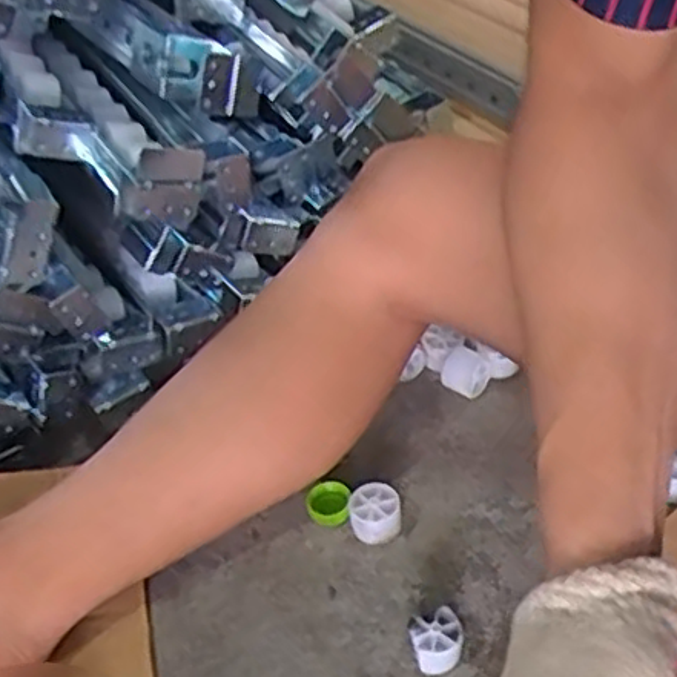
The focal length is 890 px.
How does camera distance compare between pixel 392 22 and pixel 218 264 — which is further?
pixel 392 22

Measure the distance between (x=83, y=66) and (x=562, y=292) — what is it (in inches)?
21.34

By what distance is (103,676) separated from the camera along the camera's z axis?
1.807 feet

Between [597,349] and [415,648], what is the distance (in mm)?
254

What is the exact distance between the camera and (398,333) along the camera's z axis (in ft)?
1.974

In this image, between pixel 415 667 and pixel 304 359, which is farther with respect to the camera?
pixel 304 359

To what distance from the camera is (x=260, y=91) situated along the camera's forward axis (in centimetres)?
69.9

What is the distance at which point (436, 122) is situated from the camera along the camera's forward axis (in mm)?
802

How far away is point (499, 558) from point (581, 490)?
0.275m

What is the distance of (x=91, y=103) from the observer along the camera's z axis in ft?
2.290

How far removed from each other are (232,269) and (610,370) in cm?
39.4

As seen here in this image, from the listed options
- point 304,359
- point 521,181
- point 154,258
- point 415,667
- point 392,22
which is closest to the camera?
point 521,181

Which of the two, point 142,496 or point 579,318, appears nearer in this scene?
point 579,318

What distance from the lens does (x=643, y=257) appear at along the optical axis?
0.362 meters

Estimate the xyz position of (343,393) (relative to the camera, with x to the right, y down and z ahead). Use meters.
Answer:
(0.004, 0.038, 0.596)

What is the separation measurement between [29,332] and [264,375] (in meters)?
0.176

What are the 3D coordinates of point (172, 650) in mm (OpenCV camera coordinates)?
(-103, 197, 559)

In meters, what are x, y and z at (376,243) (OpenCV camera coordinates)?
(0.026, -0.061, 0.582)

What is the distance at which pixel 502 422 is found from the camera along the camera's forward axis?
0.654 m

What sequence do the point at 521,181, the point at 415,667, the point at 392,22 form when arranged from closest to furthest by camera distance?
the point at 521,181 < the point at 415,667 < the point at 392,22

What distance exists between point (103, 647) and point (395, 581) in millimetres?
189

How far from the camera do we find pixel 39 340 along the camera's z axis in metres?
0.661

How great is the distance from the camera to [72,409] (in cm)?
67.6
